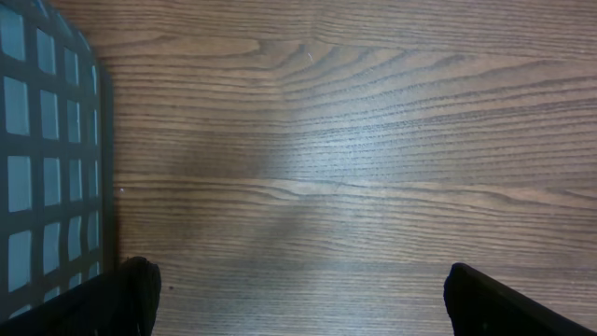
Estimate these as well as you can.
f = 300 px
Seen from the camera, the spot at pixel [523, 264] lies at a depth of 278 millimeters.
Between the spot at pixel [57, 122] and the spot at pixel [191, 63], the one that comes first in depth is the spot at pixel [57, 122].
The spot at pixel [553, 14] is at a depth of 279 millimeters.
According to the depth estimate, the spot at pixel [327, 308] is 270 millimeters from the camera.
